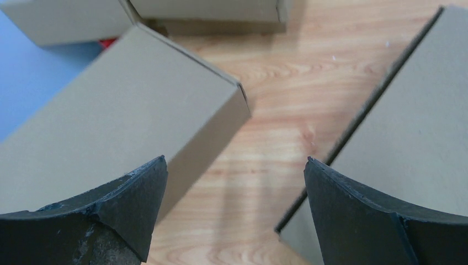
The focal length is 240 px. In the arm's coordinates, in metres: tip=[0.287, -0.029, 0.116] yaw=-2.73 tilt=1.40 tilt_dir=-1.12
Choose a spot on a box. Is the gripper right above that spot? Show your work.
Box: at (398, 152)
Going straight down, the gripper lands at: (258, 201)
Error right in the image ≈ 0.112 m
Error up in the image ≈ 0.017 m
Image right, in the arm's axes = (cos(yaw), sin(yaw)) = (cos(-2.73), sin(-2.73)) = (-0.916, -0.400)
Image up, in the arm's axes = (-sin(yaw), cos(yaw)) = (0.400, -0.916)
Move = error right × image right + error up × image up = 0.112 × (-0.916, -0.400) + 0.017 × (0.400, -0.916) = (-0.096, -0.060) m
Goal = tip + move = (0.287, -0.029) + (-0.096, -0.060) = (0.191, -0.089) m
Length of the move = √((-0.096)² + (-0.060)²) = 0.113 m
Lined up (within 0.02 m)? 0.113 ≥ 0.02, so no
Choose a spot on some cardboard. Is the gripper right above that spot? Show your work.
Cardboard: at (152, 104)
Going straight down, the gripper lands at: (258, 201)
Error right in the image ≈ -0.098 m
Error up in the image ≈ 0.086 m
Image right, in the arm's axes = (cos(yaw), sin(yaw)) = (cos(-2.73), sin(-2.73)) = (-0.916, -0.400)
Image up, in the arm's axes = (-sin(yaw), cos(yaw)) = (0.400, -0.916)
Move = error right × image right + error up × image up = -0.098 × (-0.916, -0.400) + 0.086 × (0.400, -0.916) = (0.124, -0.040) m
Goal = tip + move = (0.287, -0.029) + (0.124, -0.040) = (0.411, -0.069) m
Length of the move = √(0.124² + (-0.040)²) = 0.130 m
Lined up (within 0.02 m)? 0.130 ≥ 0.02, so no
